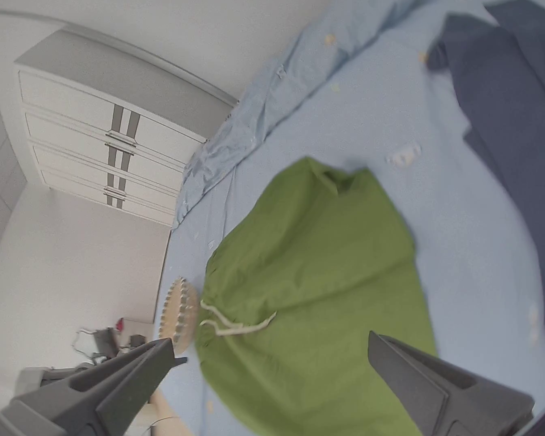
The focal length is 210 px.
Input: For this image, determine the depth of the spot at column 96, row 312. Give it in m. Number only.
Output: 2.298
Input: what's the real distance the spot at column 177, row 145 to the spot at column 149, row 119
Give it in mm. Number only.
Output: 270
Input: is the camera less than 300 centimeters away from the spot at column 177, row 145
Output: yes
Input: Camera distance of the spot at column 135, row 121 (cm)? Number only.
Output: 116.3
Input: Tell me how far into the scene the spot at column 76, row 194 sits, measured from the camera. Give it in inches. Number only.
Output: 71.4
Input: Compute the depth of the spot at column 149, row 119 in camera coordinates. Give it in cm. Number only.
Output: 117.0
